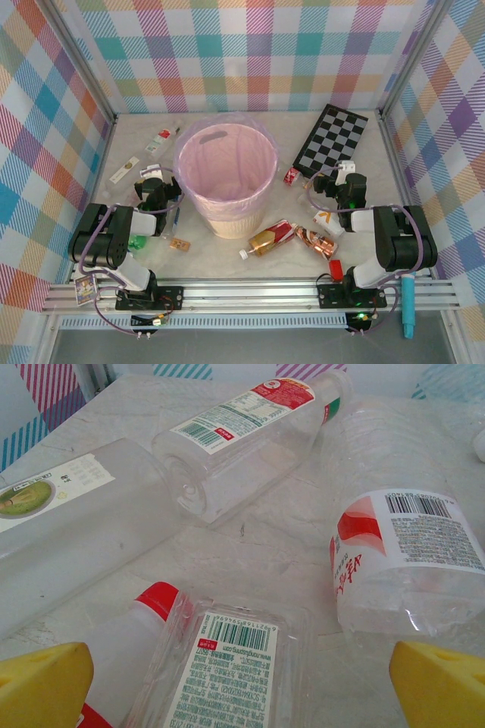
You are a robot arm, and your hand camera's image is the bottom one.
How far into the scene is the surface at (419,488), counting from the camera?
148 millimetres.

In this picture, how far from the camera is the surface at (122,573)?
190 millimetres.

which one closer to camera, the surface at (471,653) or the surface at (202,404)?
The surface at (471,653).

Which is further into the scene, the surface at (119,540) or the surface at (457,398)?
The surface at (457,398).

